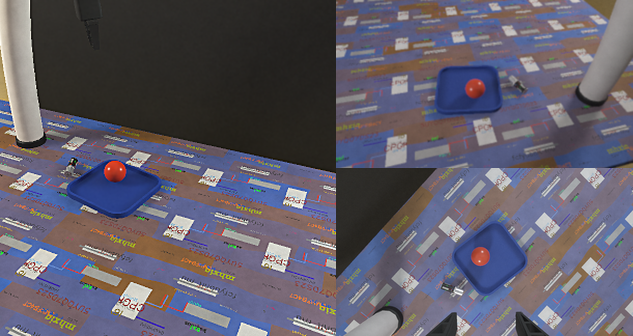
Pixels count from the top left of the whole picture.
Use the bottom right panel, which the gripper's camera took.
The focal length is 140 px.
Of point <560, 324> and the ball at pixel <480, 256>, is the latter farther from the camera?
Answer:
No
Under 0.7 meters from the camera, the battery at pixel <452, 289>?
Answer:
Yes
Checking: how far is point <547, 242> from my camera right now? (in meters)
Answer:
Roughly 0.464 meters from the viewpoint.
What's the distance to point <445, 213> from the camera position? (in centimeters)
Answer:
Estimated at 44.1 centimeters.
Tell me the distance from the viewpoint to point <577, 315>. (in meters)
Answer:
I'd say 0.482 meters.
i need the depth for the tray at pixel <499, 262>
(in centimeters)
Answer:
45.5 centimeters from the camera.
